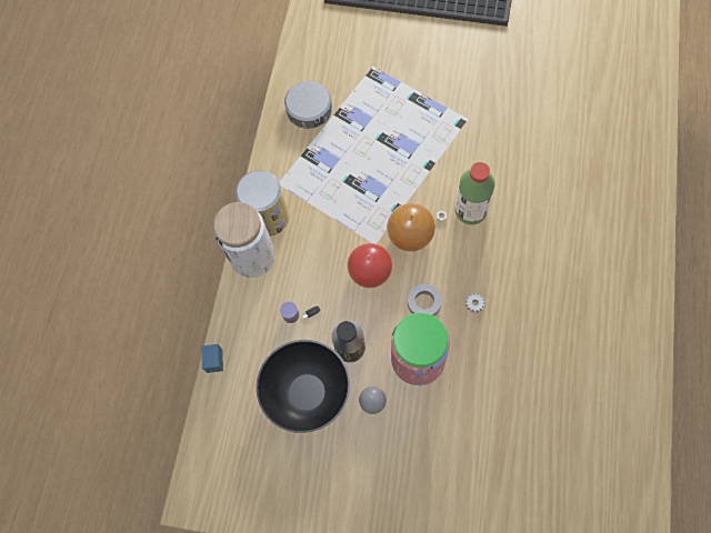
Query: pixel (469,1) vs the bottle at (474,194), which is further away
Result: Pixel (469,1) is the more distant one.
Query: For this image, determine the depth of the block at (212,358). Give it in mm.
Result: Close to 1159 millimeters.
Query: Say which is more distant from the camera: pixel (243,144) or the jar at (419,349).
Result: Pixel (243,144) is the farther one.
